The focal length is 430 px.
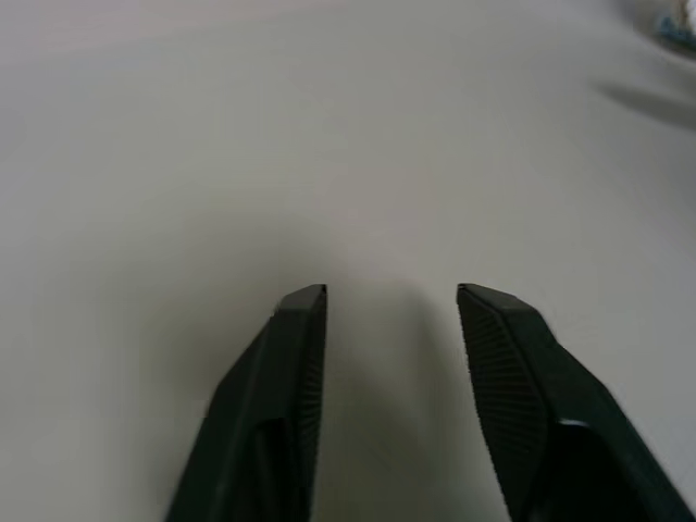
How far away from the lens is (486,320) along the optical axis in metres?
0.080

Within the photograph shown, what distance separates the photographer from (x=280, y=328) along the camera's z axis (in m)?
0.072

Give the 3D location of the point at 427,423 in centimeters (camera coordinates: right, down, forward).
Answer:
(1.7, 3.3, 8.8)

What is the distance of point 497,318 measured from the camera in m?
0.075

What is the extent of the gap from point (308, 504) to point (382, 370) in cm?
4.0

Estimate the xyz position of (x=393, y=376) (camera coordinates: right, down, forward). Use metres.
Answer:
(0.011, 0.027, 0.100)

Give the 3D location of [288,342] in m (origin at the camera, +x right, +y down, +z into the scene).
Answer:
(-0.010, 0.013, 0.069)

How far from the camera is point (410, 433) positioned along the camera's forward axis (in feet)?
0.281

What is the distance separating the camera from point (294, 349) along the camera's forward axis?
6.8cm

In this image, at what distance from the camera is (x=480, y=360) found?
8.3 cm

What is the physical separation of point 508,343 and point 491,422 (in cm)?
1.6

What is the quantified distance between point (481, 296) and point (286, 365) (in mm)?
44

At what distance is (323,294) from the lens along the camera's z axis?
0.096 m

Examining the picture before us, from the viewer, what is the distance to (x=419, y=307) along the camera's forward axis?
0.391 feet

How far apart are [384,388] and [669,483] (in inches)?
2.11

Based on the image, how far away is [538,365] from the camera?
0.211ft
